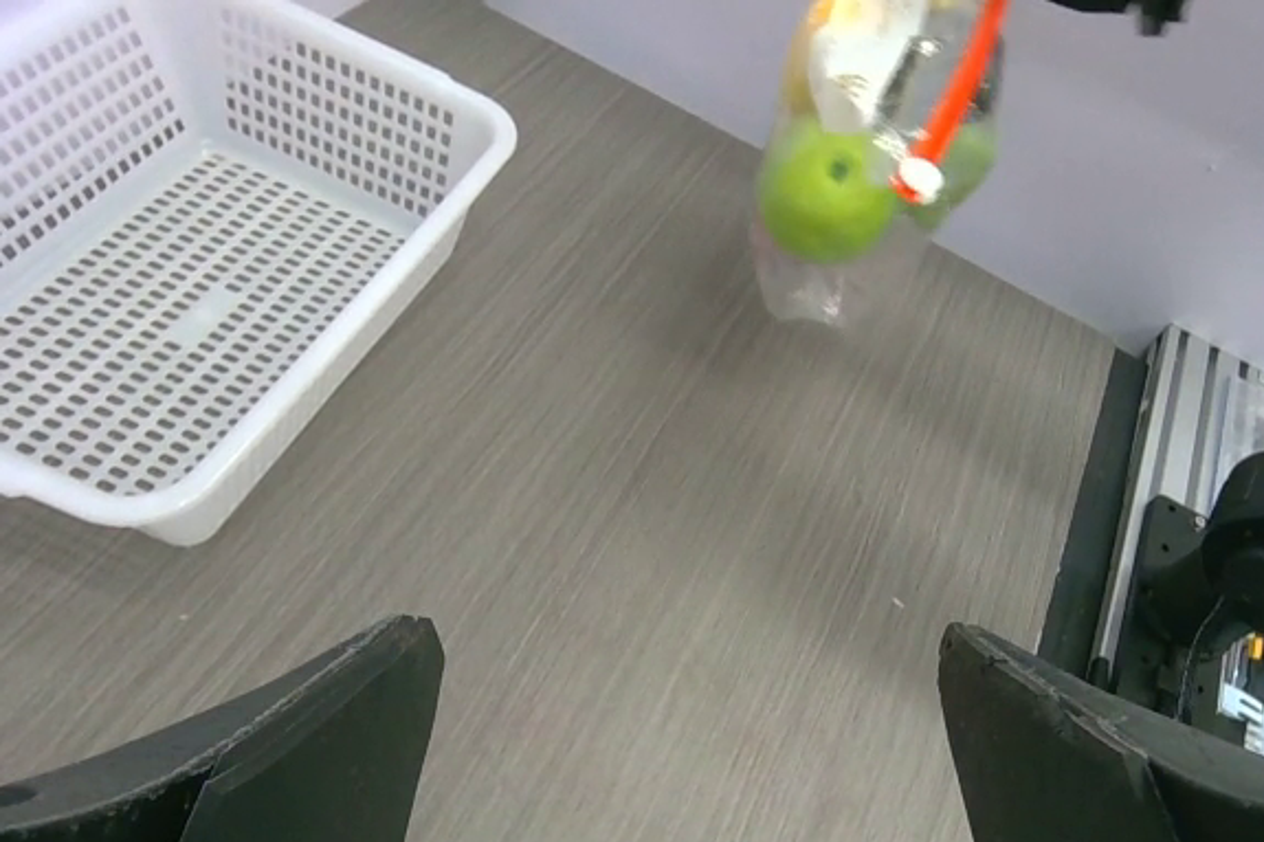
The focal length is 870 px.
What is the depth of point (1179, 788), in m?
0.08
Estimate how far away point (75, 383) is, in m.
0.48
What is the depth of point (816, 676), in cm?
51.0
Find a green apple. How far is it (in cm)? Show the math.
Position in the image: (823, 207)
Edges: (763, 172), (894, 217)
Span in pixels = √((894 − 763)² + (217 − 172)²) = 139 px
True span ≈ 7.4 cm
Distance = focal length × true span ÷ span in pixels = 870 × 7.4 ÷ 139 = 46.3 cm
